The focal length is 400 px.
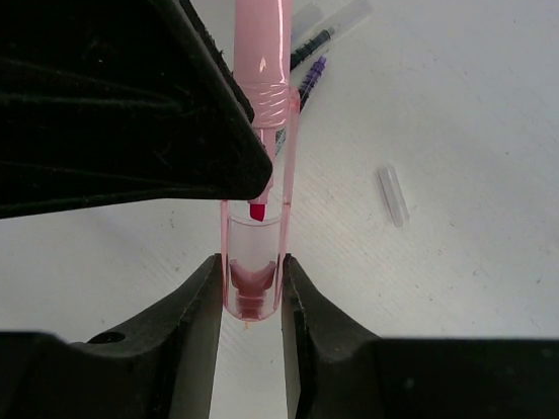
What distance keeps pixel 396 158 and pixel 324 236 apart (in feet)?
0.257

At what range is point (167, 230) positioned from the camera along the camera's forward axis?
0.938ft

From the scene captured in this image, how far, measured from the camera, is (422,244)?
0.961 feet

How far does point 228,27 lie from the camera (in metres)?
0.295

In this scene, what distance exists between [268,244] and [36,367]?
106 millimetres

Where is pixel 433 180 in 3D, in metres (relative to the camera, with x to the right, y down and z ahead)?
(0.114, -0.021, 0.295)

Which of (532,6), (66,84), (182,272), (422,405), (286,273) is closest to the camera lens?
(422,405)

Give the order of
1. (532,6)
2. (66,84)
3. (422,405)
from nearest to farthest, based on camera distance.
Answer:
(422,405)
(66,84)
(532,6)

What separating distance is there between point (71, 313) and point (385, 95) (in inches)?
11.01

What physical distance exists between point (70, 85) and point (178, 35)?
0.022 m

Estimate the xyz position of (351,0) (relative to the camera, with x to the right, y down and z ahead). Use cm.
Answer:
(5.4, -15.6, 30.0)

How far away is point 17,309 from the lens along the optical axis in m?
0.278

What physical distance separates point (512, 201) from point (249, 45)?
25.3 cm

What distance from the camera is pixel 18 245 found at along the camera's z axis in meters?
0.281

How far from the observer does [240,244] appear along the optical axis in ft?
0.452

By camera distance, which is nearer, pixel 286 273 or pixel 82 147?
pixel 82 147

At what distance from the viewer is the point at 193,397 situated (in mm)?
86

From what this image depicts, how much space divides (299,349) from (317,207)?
22.3 centimetres

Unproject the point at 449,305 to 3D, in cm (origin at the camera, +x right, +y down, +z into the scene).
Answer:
(12.5, 7.0, 29.1)

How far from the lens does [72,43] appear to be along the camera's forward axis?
2.73 inches

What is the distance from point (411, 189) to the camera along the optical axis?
294 millimetres

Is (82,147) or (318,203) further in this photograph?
(318,203)
